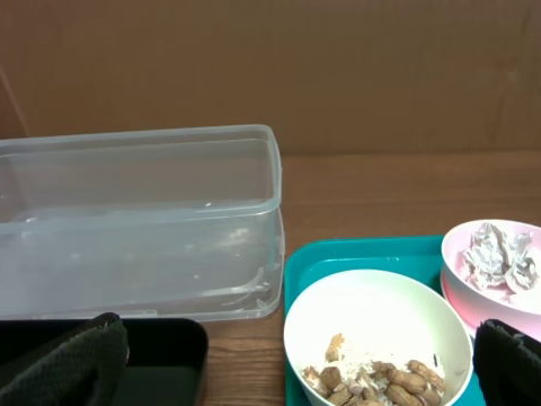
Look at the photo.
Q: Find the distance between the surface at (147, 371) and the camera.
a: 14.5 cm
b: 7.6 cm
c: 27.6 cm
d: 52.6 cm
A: c
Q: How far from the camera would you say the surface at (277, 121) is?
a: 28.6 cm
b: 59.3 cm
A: b
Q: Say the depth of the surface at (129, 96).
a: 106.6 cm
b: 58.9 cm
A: b
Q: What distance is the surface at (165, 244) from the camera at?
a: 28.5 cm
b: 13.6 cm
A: a
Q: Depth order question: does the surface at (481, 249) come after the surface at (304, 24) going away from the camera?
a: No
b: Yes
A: a
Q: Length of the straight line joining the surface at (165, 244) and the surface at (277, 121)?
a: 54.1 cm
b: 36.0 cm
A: b
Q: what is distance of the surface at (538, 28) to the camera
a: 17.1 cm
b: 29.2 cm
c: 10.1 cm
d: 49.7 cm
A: d
